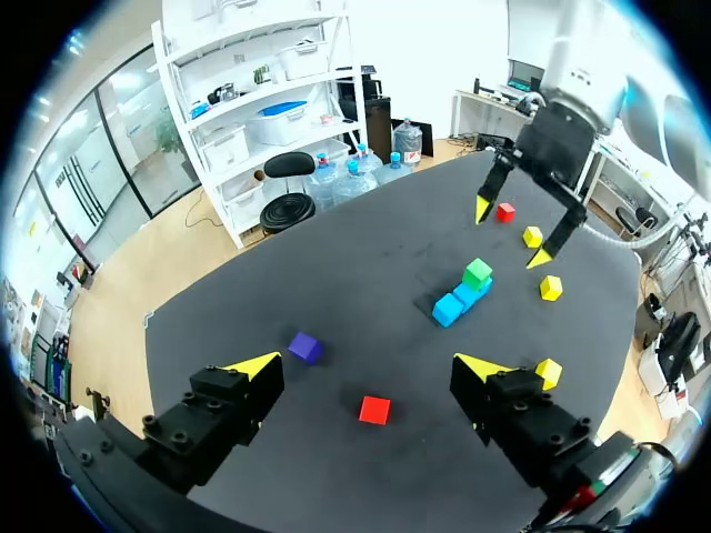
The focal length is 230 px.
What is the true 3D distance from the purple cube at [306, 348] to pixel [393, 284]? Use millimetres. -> 165 millimetres
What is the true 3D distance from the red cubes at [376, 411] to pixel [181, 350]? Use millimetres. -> 345 millimetres
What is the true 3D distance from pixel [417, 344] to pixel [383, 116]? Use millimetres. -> 1853 millimetres
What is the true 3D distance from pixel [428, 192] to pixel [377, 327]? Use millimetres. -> 351 millimetres
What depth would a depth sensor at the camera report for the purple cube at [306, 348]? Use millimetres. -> 278 millimetres
